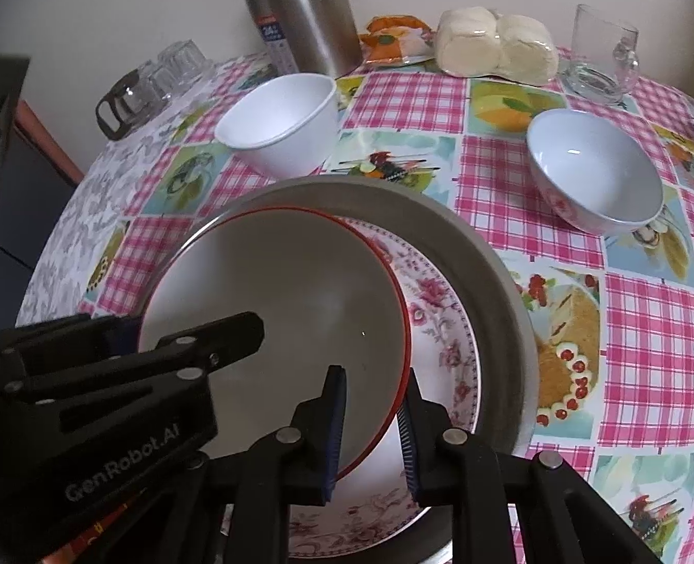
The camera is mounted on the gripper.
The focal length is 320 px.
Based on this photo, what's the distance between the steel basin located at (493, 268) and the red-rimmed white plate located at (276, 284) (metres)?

0.107

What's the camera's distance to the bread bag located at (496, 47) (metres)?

0.248

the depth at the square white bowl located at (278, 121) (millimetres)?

284

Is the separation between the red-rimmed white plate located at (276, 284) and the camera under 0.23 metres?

Yes.

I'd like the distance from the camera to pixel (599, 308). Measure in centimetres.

16.6

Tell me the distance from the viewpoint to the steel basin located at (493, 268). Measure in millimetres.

144

